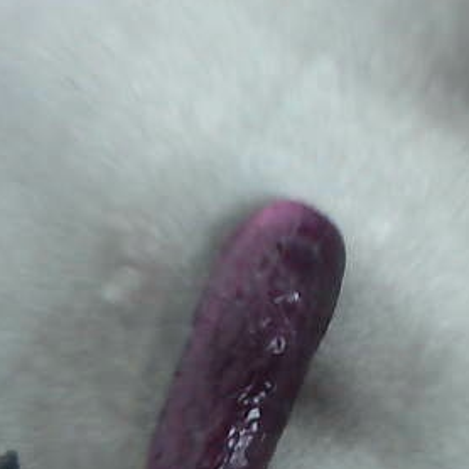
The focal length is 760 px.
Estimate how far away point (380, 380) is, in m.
0.252
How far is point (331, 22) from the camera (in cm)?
29.1
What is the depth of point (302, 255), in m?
0.235
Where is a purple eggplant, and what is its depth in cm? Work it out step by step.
Position in the image: (269, 299)
Opposite edges: (161, 417), (270, 457)
Size in pixels = √((270 - 161)² + (457 - 417)²) = 116 px
Physical size ≈ 3.5 cm
Depth = focal length × physical size / size in pixels = 760 × 3.5 / 116 = 22.9 cm
